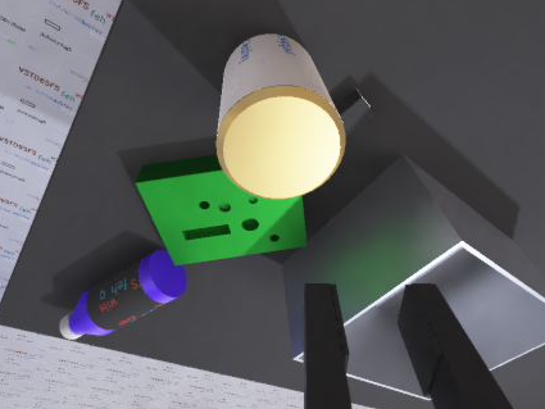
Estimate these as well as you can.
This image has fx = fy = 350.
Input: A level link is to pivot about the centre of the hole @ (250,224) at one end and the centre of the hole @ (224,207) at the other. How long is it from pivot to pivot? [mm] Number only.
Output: 32
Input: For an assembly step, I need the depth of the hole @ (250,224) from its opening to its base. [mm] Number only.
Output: 10
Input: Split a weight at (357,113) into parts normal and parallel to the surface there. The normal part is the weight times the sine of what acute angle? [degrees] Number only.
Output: 89
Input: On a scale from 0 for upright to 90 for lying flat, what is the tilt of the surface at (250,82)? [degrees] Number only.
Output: 0
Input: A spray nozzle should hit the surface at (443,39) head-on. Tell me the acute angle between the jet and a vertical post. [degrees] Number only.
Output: 0
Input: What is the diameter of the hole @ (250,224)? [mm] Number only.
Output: 17
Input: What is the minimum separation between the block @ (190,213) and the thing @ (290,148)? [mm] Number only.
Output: 23
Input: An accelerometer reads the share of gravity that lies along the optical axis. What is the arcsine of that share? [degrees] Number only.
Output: 50
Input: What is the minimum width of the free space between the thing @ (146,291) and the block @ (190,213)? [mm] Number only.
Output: 12
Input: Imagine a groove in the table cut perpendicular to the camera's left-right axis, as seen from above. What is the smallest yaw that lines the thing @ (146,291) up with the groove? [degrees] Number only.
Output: 61
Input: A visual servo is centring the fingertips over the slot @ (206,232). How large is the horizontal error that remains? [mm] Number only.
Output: 161
